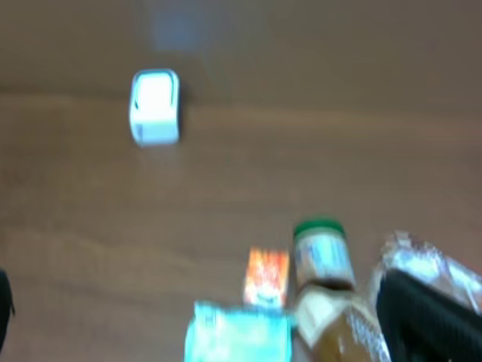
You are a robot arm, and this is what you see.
Need the left-right offset of the green lid wrt the fingertips. I need it in m.
Right by 0.146 m

Need the left-right offset of the jar wrt the fingertips. I need it in m.
Right by 0.145 m

find the forward offset of the jar from the fingertips along the gripper's axis
I need it in m.
0.287 m

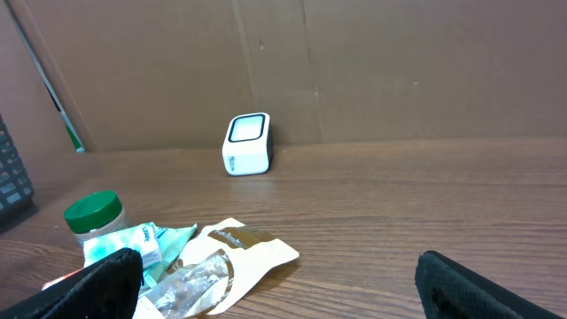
Need the left-right offset of the green lid wrt the fingertips. I need it in m.
Left by 0.243 m

find the forward offset of the green lid from the fingertips along the gripper's axis
I need it in m.
0.235 m

